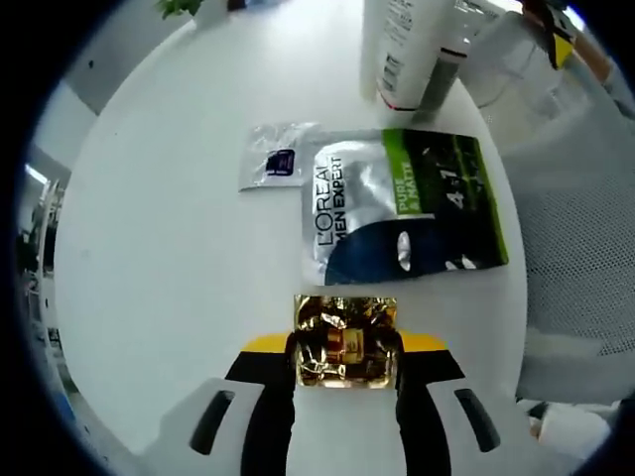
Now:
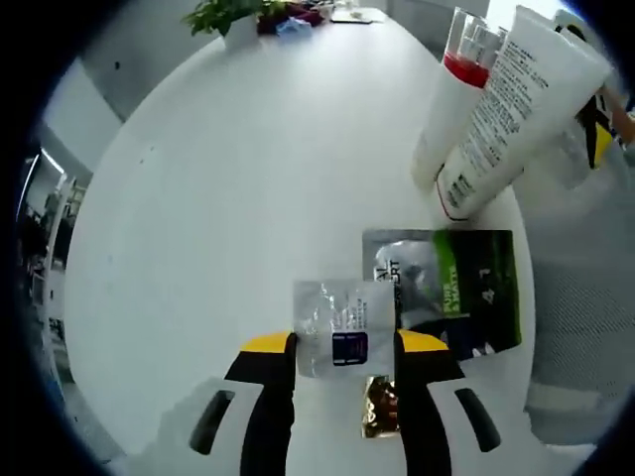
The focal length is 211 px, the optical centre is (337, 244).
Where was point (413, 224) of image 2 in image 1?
[357, 127]
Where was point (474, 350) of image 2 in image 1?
[448, 263]
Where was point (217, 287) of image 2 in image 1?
[167, 214]
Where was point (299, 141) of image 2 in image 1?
[250, 79]
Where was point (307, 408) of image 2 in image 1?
[247, 337]
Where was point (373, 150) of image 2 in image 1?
[320, 74]
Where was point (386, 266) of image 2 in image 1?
[327, 163]
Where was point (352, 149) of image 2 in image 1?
[299, 76]
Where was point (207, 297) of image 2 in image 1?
[158, 227]
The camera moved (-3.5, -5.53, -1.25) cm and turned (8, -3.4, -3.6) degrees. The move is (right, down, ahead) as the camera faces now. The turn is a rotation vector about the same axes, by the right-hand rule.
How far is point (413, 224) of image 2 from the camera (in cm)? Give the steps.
Same point in image 1: (357, 127)
Lens distortion: too large to triangulate
Depth by eye ≈ 17.6 cm
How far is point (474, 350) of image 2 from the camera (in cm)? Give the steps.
Same point in image 1: (448, 263)
Lens distortion: too large to triangulate
Depth by eye ≈ 13.5 cm
